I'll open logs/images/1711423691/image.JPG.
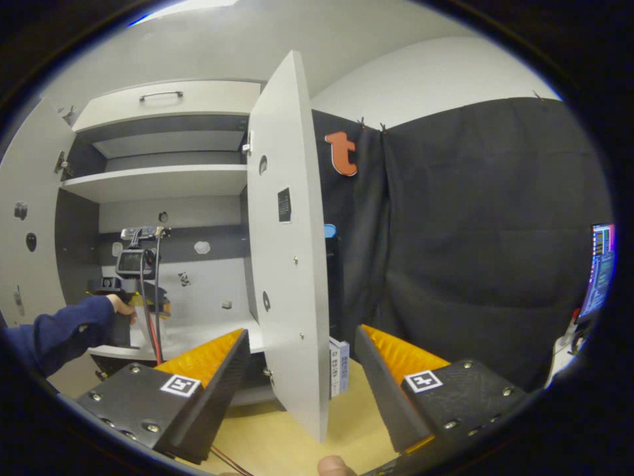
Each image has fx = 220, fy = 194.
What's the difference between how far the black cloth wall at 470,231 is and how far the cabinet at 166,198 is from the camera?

241 mm

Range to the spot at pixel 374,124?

1186 mm

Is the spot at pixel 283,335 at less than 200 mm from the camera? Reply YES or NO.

NO

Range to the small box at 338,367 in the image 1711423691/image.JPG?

539 mm

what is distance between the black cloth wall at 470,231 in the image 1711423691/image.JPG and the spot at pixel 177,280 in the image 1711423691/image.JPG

1146 mm

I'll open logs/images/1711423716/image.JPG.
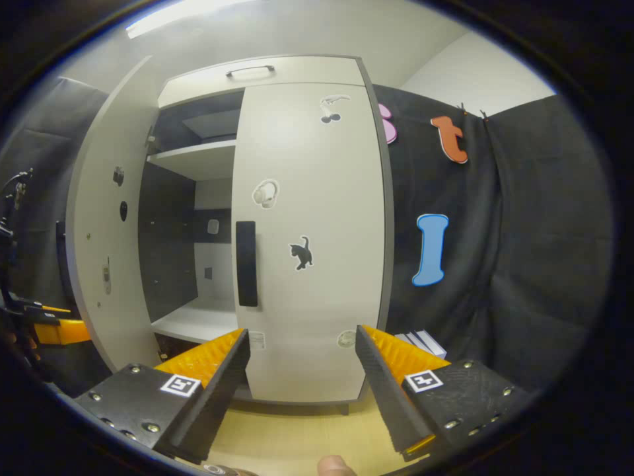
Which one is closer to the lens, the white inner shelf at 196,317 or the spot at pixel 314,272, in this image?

The spot at pixel 314,272

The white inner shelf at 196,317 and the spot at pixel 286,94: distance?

613 mm

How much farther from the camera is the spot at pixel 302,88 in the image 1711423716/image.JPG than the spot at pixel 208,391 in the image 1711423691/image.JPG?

265 mm

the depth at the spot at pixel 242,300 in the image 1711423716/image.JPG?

296 mm

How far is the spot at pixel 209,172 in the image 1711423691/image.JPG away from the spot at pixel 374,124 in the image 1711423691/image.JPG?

1226 mm

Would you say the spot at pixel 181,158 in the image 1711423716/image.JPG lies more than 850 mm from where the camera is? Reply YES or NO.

NO

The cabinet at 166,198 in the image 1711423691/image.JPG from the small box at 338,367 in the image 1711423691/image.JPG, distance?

791 mm

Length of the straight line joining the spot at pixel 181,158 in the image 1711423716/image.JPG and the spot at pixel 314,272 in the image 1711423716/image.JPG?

394 mm

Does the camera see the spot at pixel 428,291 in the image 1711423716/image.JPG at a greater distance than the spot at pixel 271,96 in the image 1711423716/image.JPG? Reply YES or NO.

YES

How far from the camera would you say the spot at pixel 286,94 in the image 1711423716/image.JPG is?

325 mm

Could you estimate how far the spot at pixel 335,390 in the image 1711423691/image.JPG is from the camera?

531 mm

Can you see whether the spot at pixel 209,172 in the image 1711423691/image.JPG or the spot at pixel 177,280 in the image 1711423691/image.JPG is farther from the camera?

The spot at pixel 177,280 in the image 1711423691/image.JPG

